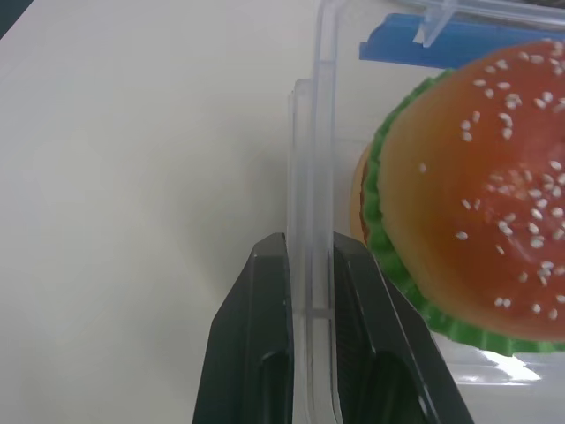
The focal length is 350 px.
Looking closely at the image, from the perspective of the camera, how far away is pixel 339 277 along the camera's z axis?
0.256ft

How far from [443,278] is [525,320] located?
0.78 inches

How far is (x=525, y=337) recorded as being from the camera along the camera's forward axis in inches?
3.33

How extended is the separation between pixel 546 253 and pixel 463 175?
24 mm

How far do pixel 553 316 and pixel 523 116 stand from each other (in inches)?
1.81

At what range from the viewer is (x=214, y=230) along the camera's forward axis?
0.555ft

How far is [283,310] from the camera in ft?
0.205

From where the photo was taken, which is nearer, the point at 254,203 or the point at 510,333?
the point at 510,333

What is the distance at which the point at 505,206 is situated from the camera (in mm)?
73

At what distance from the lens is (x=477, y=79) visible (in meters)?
0.080

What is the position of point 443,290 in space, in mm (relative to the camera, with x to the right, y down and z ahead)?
(41, 20, 89)

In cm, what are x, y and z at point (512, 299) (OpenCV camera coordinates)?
(5.3, 2.0, 8.0)

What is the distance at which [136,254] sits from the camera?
161 mm

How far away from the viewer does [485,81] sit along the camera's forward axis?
3.11 inches

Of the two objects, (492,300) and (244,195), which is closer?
(492,300)

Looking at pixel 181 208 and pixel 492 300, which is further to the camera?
pixel 181 208

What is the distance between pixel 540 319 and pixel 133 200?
0.164 meters

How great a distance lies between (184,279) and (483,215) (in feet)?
0.414

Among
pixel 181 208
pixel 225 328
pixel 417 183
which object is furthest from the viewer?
pixel 181 208

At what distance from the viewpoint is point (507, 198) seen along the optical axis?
73 millimetres

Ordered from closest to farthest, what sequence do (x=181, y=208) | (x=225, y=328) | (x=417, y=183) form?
(x=225, y=328) < (x=417, y=183) < (x=181, y=208)

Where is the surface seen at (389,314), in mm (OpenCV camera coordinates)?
(20, 19, 63)

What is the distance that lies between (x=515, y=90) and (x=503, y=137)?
0.012 meters
